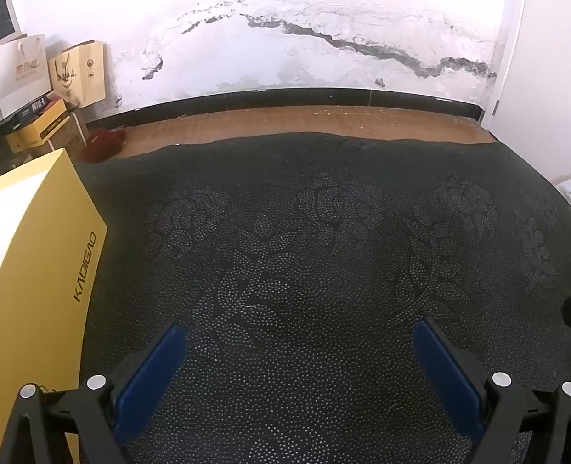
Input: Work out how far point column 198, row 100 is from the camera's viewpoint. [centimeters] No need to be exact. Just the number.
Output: 136
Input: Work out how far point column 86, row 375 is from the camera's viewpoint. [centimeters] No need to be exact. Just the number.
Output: 16
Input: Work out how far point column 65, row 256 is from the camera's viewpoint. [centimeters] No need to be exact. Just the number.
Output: 18
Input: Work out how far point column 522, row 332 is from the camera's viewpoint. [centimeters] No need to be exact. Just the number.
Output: 18
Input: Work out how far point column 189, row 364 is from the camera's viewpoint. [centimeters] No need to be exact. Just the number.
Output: 18
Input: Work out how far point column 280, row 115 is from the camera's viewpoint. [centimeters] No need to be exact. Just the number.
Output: 137
